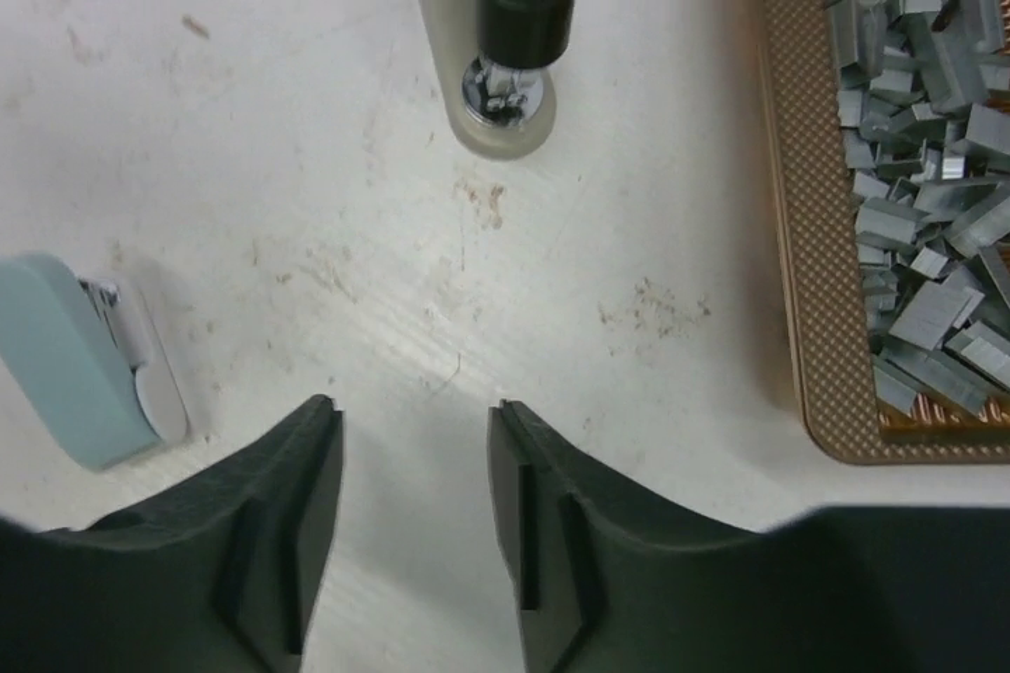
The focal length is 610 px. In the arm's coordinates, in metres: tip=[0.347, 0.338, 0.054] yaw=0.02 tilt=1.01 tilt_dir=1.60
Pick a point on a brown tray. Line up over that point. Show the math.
Brown tray: pixel (863, 433)
Spot straight below the gripper: (419, 412)
Error right in the picture: about 0.113 m
Error up in the picture: about -0.006 m
Picture right, in the arm's axes = (cos(yaw), sin(yaw)) = (cos(0.02), sin(0.02)) = (1.000, 0.020)
Picture up, in the arm's axes = (-sin(yaw), cos(yaw)) = (-0.020, 1.000)
Move = error right * picture right + error up * picture up = 0.113 * (1.000, 0.020) + (-0.006) * (-0.020, 1.000) = (0.113, -0.004) m
Goal = tip + move = (0.347, 0.338) + (0.113, -0.004) = (0.460, 0.334) m
Distance to move = sqrt(0.113^2 + (-0.004)^2) = 0.113 m
Lined up before the move (within 0.02 m)? 0.113 >= 0.02, so no
